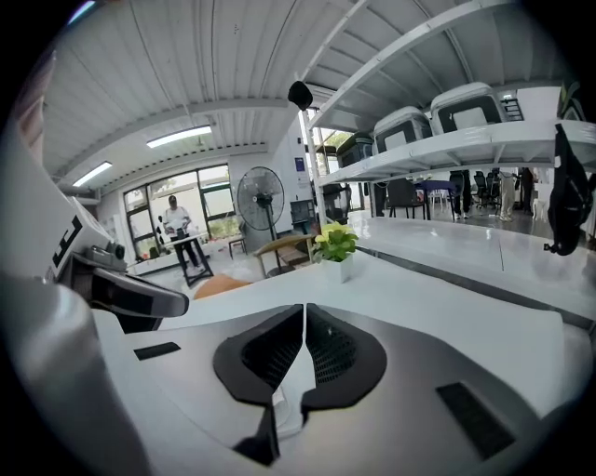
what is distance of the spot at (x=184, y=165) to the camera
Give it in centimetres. The depth is 289.4cm.
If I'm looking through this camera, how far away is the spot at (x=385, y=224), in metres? The camera is 0.909m from the spot at (x=385, y=224).
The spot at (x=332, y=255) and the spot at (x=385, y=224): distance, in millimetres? About 766mm, straight-line.
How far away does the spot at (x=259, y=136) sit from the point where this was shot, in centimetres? I'd say 307.4cm.
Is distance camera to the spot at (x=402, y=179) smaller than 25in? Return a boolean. false
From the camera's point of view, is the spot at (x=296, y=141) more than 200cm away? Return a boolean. true
